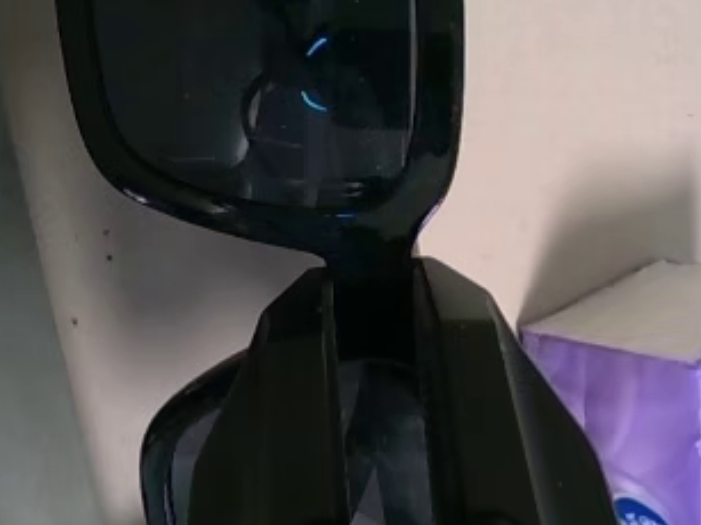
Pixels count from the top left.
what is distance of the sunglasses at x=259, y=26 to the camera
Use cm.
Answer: 11.8 centimetres
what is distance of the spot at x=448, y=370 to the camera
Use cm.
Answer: 10.8 centimetres
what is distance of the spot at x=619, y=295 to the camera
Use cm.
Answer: 30.0 centimetres
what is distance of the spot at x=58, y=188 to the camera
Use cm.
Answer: 17.5 centimetres
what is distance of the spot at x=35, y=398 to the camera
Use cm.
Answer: 15.6 centimetres
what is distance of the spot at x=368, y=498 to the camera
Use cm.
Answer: 12.7 centimetres
